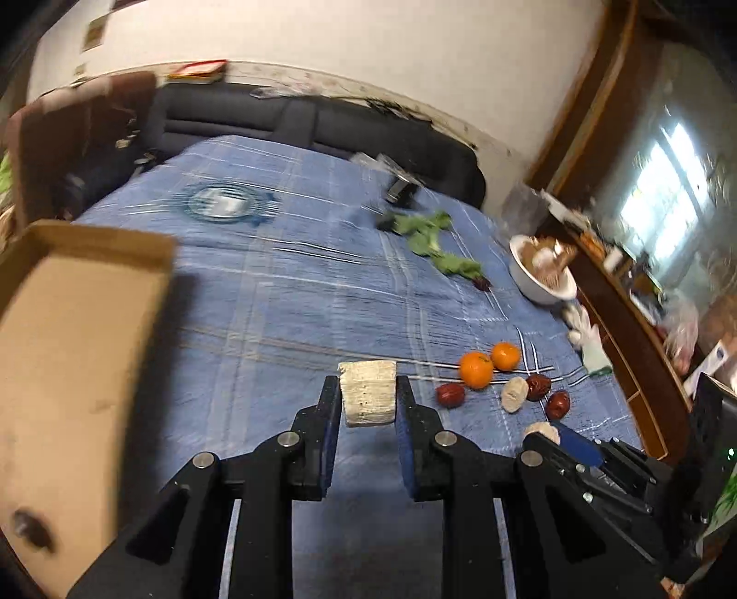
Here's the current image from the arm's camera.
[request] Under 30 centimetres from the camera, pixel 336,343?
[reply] Yes.
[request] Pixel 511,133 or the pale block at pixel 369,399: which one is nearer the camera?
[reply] The pale block at pixel 369,399 is in front.
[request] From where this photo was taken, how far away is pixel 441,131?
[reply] Pixel 441,131 sits about 125.5 centimetres away.
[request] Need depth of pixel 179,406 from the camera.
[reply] Depth: 14.6 centimetres.
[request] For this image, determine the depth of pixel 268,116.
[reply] It's 100.1 centimetres away.
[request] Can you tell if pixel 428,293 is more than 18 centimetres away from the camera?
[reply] Yes.
